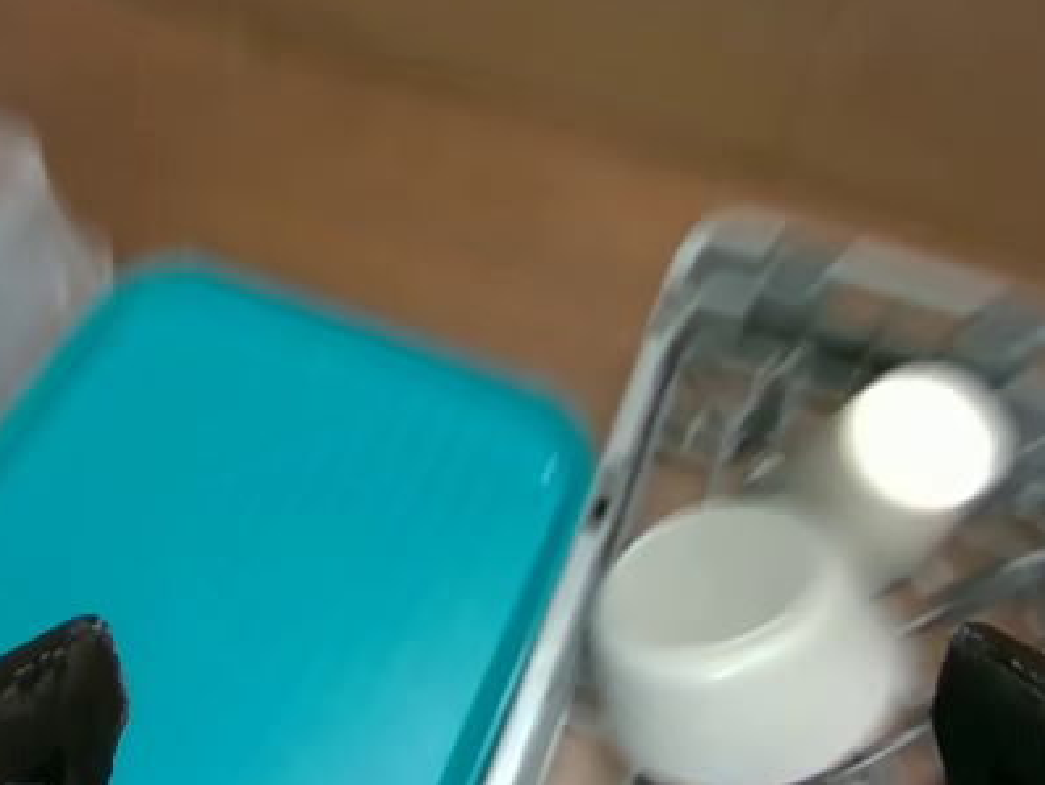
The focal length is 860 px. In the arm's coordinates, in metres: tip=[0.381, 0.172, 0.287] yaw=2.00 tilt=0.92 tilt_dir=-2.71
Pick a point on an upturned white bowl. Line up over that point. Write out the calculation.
Upturned white bowl: pixel (744, 649)
Spot straight below the gripper: (529, 766)
Offset right in the picture ≈ 0.070 m
Offset up in the picture ≈ 0.034 m
Picture right, in the arm's axes = (cos(yaw), sin(yaw)) = (cos(2.00), sin(2.00)) = (-0.416, 0.909)
Picture up, in the arm's axes = (-sin(yaw), cos(yaw)) = (-0.909, -0.416)
Move = offset right × picture right + offset up × picture up = 0.070 × (-0.416, 0.909) + 0.034 × (-0.909, -0.416) = (-0.060, 0.049) m
New position = tip + move = (0.381, 0.172) + (-0.060, 0.049) = (0.321, 0.221) m
Distance to move = √((-0.060)² + 0.049²) = 0.077 m
Lined up already (within 0.02 m)? 0.077 ≥ 0.02, so no
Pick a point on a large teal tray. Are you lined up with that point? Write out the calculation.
Large teal tray: pixel (221, 515)
Spot straight below the gripper: (529, 766)
Offset right in the picture ≈ -0.156 m
Offset up in the picture ≈ 0.115 m
Picture right, in the arm's axes = (cos(yaw), sin(yaw)) = (cos(2.00), sin(2.00)) = (-0.416, 0.909)
Picture up, in the arm's axes = (-sin(yaw), cos(yaw)) = (-0.909, -0.416)
Move = offset right × picture right + offset up × picture up = -0.156 × (-0.416, 0.909) + 0.115 × (-0.909, -0.416) = (-0.040, -0.190) m
New position = tip + move = (0.381, 0.172) + (-0.040, -0.190) = (0.341, -0.018) m
Distance to move = √((-0.040)² + (-0.190)²) = 0.194 m
Lined up (within 0.02 m)? 0.194 ≥ 0.02, so no
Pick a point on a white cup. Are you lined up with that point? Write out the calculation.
White cup: pixel (925, 442)
Spot straight below the gripper: (529, 766)
Offset right in the picture ≈ 0.148 m
Offset up in the picture ≈ 0.110 m
Picture right, in the arm's axes = (cos(yaw), sin(yaw)) = (cos(2.00), sin(2.00)) = (-0.416, 0.909)
Picture up, in the arm's axes = (-sin(yaw), cos(yaw)) = (-0.909, -0.416)
Move = offset right × picture right + offset up × picture up = 0.148 × (-0.416, 0.909) + 0.110 × (-0.909, -0.416) = (-0.162, 0.089) m
New position = tip + move = (0.381, 0.172) + (-0.162, 0.089) = (0.219, 0.261) m
Distance to move = √((-0.162)² + 0.089²) = 0.185 m
Lined up (within 0.02 m)? 0.185 ≥ 0.02, so no
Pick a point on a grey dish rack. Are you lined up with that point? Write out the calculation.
Grey dish rack: pixel (744, 279)
Spot straight below the gripper: (529, 766)
Offset right in the picture ≈ 0.101 m
Offset up in the picture ≈ 0.213 m
Picture right, in the arm's axes = (cos(yaw), sin(yaw)) = (cos(2.00), sin(2.00)) = (-0.416, 0.909)
Picture up, in the arm's axes = (-sin(yaw), cos(yaw)) = (-0.909, -0.416)
Move = offset right × picture right + offset up × picture up = 0.101 × (-0.416, 0.909) + 0.213 × (-0.909, -0.416) = (-0.236, 0.003) m
New position = tip + move = (0.381, 0.172) + (-0.236, 0.003) = (0.145, 0.175) m
Distance to move = √((-0.236)² + 0.003²) = 0.236 m
Lined up (within 0.02 m)? 0.236 ≥ 0.02, so no
